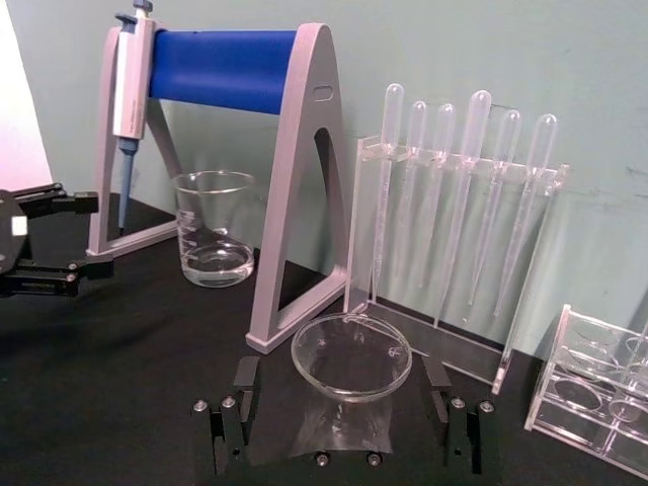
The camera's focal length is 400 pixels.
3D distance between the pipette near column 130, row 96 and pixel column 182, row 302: 22.1 cm
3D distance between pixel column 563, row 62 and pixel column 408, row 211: 17.2 cm
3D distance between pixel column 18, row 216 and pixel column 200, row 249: 18.2 cm
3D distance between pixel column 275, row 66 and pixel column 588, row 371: 36.1 cm
